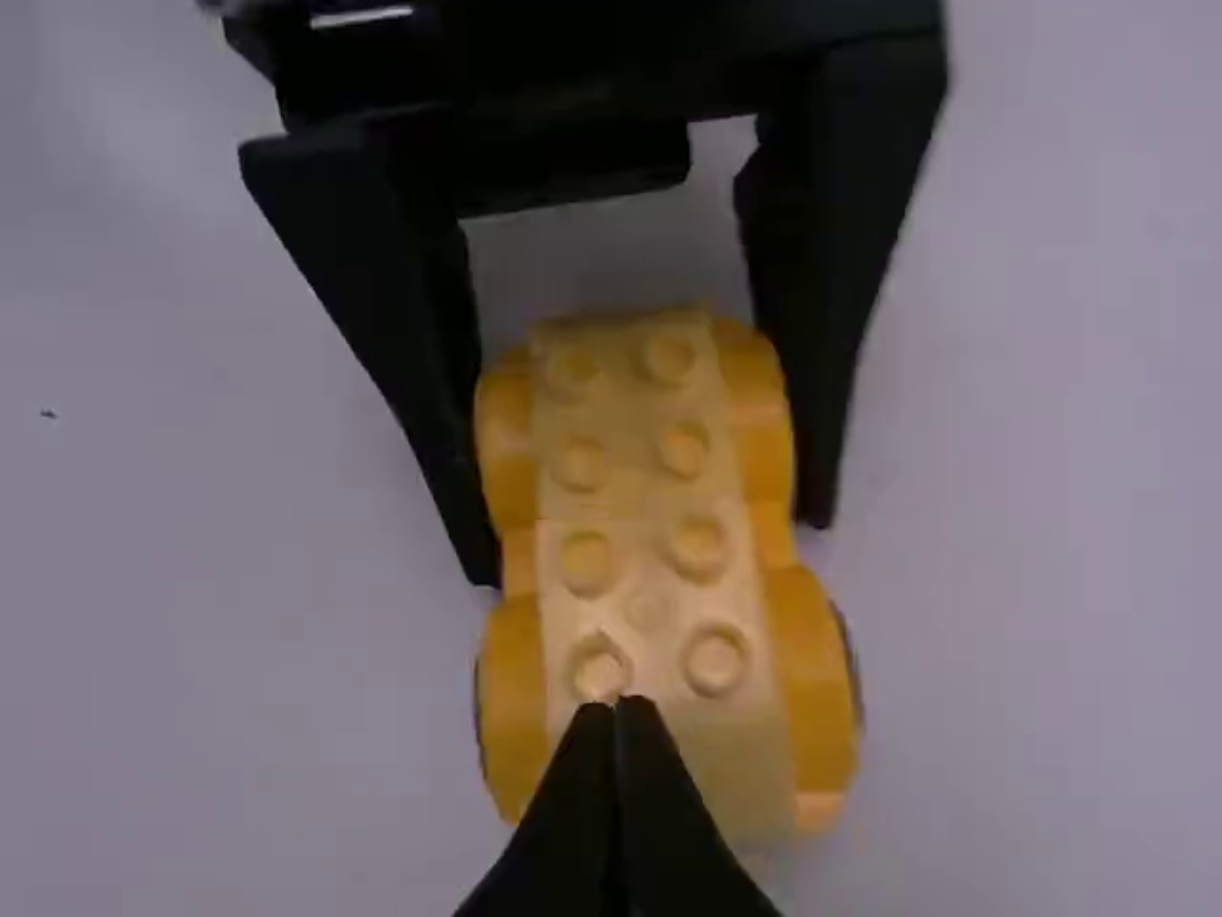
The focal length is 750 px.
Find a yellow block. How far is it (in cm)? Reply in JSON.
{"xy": [634, 440], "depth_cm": 12.1}
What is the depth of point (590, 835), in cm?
6.1
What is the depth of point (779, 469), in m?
0.127
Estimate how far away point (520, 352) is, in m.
0.134
